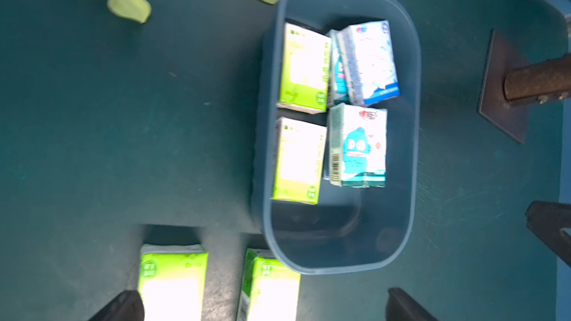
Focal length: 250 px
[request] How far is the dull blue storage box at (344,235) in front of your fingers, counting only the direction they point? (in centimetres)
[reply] 14.1 centimeters
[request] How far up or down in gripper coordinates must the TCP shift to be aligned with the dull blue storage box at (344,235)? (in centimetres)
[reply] 11.8 centimeters down
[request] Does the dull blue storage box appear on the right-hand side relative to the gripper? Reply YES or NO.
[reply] YES
